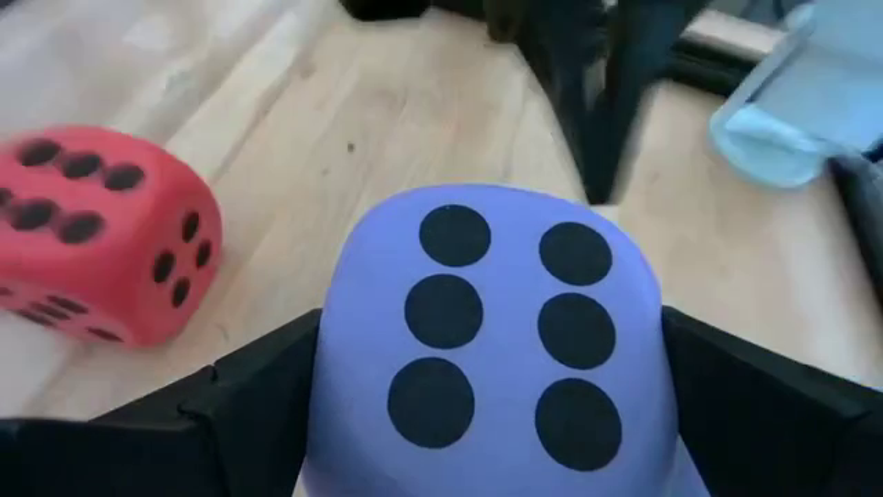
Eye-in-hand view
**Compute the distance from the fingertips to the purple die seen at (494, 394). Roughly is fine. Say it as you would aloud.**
Three centimetres

